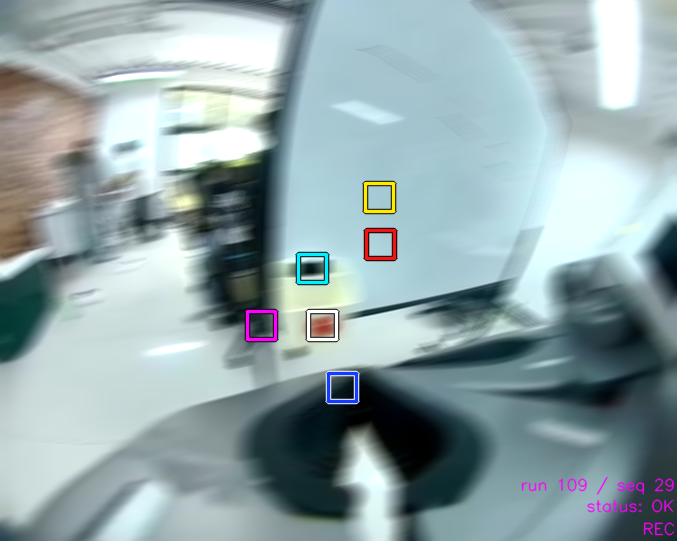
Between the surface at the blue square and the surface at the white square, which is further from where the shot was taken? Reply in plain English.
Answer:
The surface at the white square is more distant.
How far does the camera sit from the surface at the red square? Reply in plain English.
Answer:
Depth: 417 mm.
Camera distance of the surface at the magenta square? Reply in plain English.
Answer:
I'd estimate 398 mm.
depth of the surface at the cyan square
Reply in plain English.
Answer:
Its depth is about 369 mm.
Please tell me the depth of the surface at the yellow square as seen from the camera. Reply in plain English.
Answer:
Maybe 360 mm.
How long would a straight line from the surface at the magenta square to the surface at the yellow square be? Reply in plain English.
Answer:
Around 350 mm.
